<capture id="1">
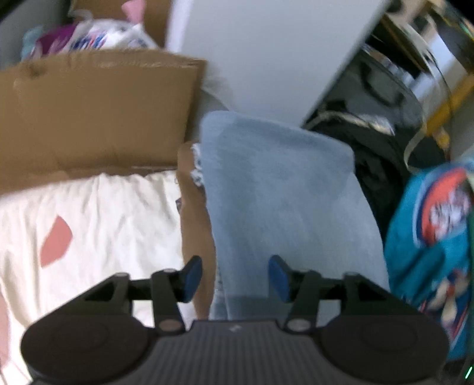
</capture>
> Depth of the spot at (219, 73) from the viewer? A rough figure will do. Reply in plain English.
Estimated at 241 mm.
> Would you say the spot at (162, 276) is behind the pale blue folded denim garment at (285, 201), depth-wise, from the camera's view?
No
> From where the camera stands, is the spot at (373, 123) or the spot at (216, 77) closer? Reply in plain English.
Going with the spot at (216, 77).
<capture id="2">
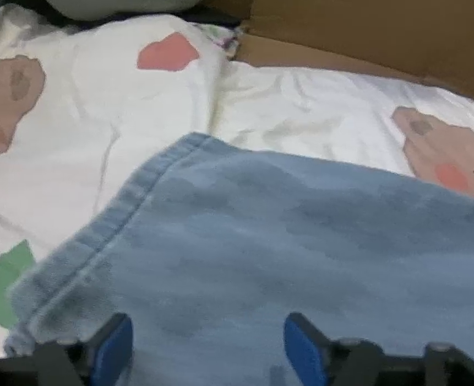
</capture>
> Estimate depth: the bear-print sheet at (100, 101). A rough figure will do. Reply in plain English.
Maybe 358 mm.
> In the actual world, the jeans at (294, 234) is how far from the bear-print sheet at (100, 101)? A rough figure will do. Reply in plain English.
227 mm
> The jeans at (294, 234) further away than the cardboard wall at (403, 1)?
No
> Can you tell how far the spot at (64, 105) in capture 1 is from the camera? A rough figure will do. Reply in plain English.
188 mm or so.
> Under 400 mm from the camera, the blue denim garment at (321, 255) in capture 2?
Yes
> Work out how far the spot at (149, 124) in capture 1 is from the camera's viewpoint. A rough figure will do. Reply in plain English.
It's about 248 mm away.
